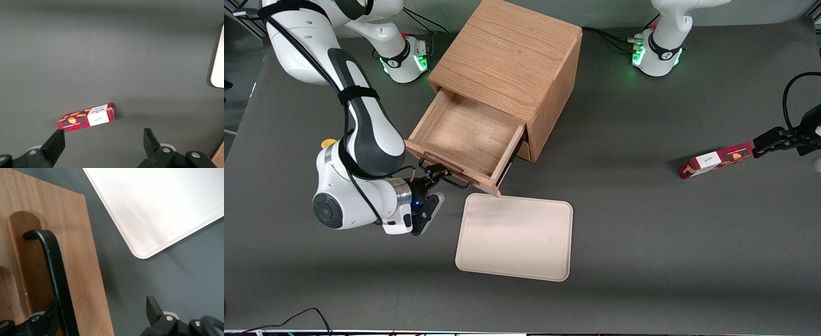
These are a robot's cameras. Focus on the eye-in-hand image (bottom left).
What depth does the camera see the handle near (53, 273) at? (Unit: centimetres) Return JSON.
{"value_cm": 11.1}
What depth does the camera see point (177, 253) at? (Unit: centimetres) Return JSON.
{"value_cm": 31.2}
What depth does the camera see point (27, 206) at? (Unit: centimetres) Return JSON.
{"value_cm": 14.2}
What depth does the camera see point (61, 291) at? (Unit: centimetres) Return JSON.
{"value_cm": 11.3}
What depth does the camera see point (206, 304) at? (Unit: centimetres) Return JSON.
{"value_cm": 29.9}
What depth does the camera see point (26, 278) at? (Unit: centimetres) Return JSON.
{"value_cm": 12.6}
